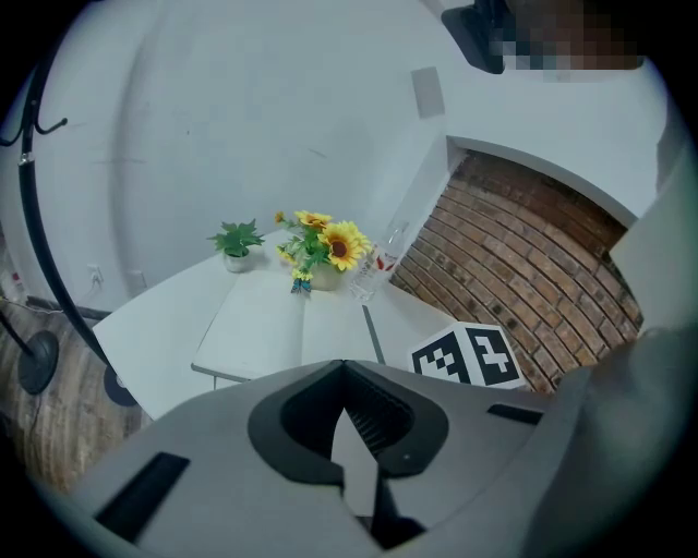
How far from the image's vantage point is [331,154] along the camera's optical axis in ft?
1.85

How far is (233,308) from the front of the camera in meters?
0.25

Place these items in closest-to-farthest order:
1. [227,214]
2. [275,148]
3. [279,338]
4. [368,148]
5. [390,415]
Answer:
[390,415] → [279,338] → [275,148] → [227,214] → [368,148]

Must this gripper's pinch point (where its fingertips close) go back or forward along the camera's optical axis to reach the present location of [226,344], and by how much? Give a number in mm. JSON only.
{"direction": "forward", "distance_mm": 86}

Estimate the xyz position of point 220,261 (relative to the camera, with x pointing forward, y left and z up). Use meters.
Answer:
(0.320, 0.289, 0.044)

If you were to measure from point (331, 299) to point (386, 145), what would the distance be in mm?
729

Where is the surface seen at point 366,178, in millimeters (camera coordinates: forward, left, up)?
(682, -89, 470)

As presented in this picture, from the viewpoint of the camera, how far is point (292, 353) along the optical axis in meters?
0.23

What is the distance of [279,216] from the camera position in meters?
0.34

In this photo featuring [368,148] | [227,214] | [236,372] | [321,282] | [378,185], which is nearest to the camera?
[236,372]

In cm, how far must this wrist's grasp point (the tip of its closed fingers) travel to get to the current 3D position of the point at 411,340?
33.4

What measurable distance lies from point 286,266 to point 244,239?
13.3 cm

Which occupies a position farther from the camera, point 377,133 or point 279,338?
point 377,133

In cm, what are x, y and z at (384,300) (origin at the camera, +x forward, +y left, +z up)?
(49.1, -11.2, -6.1)

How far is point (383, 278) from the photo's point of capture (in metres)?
0.40

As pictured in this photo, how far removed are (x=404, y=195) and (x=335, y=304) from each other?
58.3 cm

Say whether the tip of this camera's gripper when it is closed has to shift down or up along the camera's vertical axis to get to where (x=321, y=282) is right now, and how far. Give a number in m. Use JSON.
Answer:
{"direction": "up", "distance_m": 0.047}

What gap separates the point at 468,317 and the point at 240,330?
761 mm

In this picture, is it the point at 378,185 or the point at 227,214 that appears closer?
the point at 227,214

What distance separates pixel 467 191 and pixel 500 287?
0.45 meters

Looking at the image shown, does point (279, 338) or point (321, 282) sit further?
point (321, 282)

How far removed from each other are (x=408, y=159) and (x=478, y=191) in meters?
0.35

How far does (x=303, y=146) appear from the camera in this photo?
50.8 cm

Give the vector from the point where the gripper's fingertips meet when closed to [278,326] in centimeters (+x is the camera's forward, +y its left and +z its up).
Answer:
(15.2, 12.5, -2.5)

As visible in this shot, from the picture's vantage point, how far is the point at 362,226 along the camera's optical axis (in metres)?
0.82

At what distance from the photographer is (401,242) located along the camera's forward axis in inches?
13.94

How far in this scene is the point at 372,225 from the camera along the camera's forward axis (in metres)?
0.79
